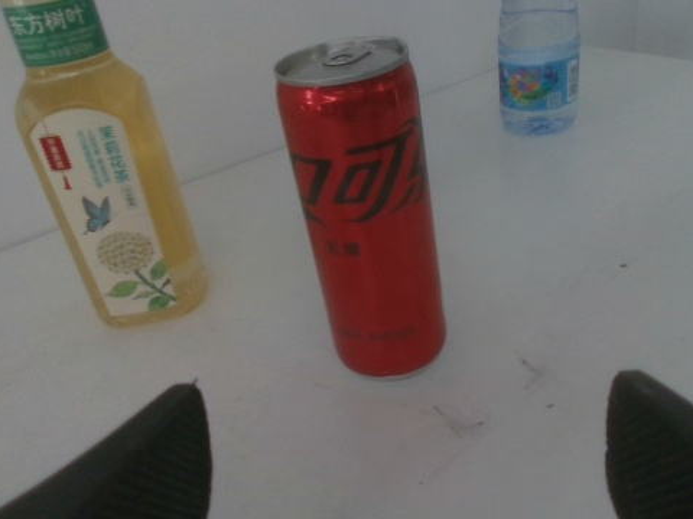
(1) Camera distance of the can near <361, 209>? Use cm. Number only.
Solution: 25.5
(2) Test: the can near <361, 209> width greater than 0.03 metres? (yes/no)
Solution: yes
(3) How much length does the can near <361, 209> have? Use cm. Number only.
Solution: 14.8
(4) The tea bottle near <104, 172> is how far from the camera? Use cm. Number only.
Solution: 32.3
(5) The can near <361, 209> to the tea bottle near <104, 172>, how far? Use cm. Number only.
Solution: 14.8
